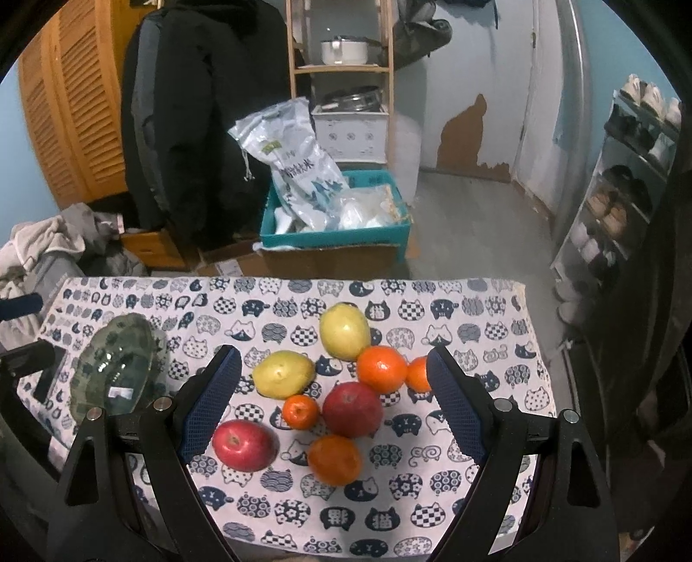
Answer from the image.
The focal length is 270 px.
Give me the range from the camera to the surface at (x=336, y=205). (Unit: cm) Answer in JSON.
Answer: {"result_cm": 63.7}
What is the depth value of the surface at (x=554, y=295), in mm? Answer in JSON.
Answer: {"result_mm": 856}
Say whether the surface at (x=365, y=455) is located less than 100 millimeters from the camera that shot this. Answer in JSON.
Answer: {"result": false}
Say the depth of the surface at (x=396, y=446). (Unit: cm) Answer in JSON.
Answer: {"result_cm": 28.6}
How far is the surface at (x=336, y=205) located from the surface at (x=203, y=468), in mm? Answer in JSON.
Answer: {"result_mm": 602}
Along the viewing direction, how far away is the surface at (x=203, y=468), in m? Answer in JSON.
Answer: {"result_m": 0.253}
